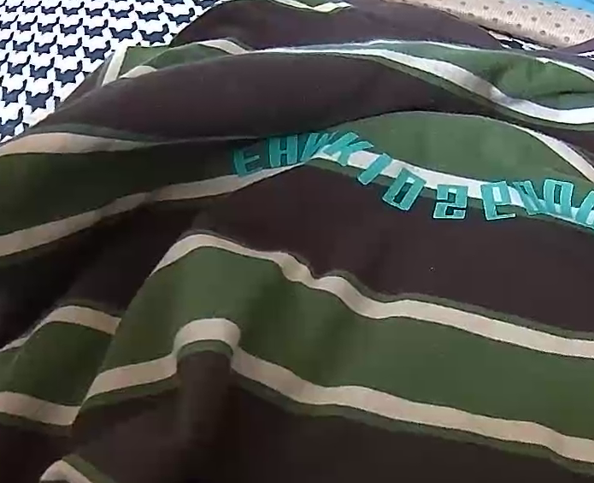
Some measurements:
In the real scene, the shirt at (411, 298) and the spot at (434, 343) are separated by 0.7 inches, point to point.
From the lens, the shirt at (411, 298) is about 7.2 inches away.
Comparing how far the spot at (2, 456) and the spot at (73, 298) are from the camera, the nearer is the spot at (2, 456).
